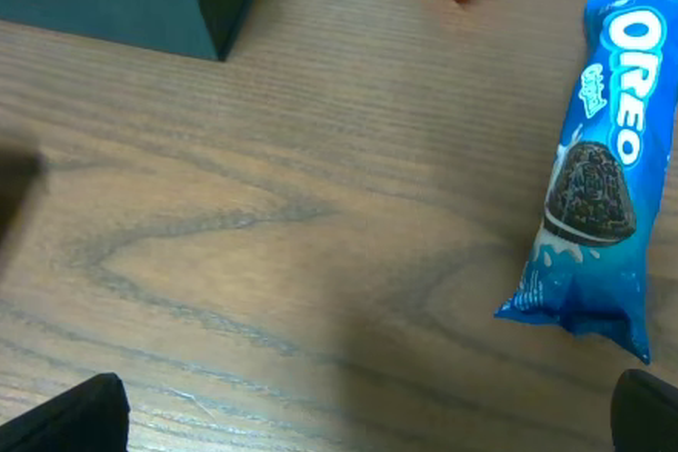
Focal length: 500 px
Question: How far is it from the fingertips to the blue Oreo packet at (604,169)? Reply in plain English.
Answer: The gap is 0.144 m.

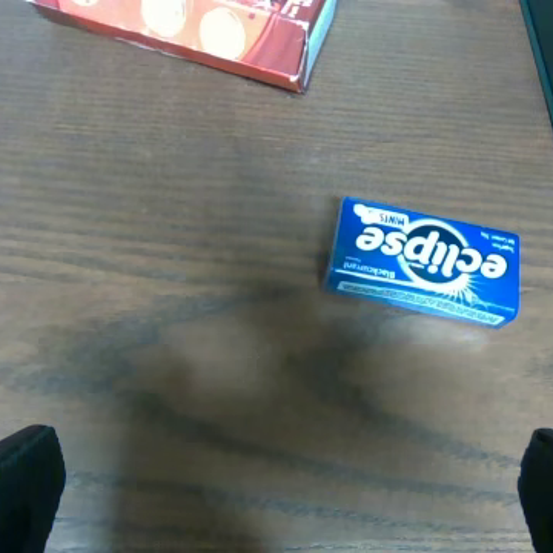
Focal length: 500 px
Question: How far is it from the fingertips to the red snack box at (208,28)? Reply in plain English.
Answer: The gap is 0.203 m.

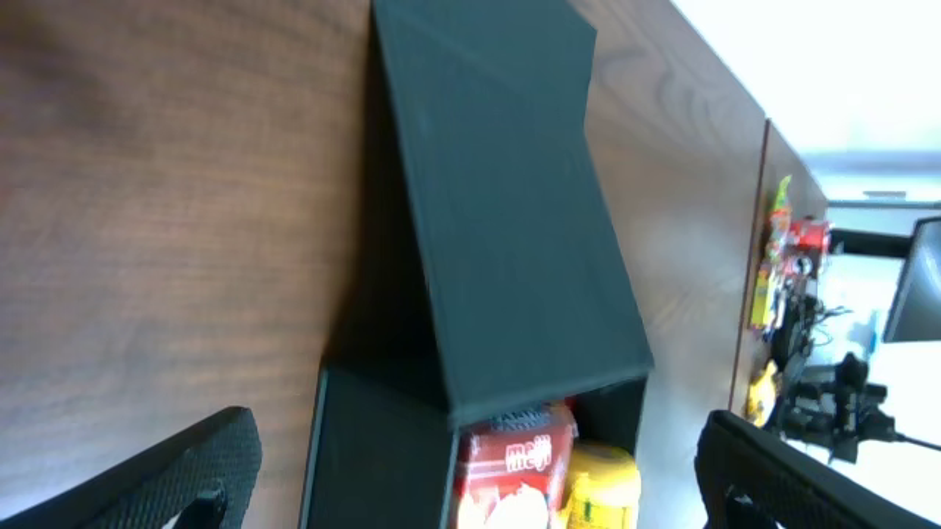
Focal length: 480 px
Question: How far is it from the fingertips to the red packet at (515,463)? Reply in plain English.
Answer: The gap is 0.101 m.

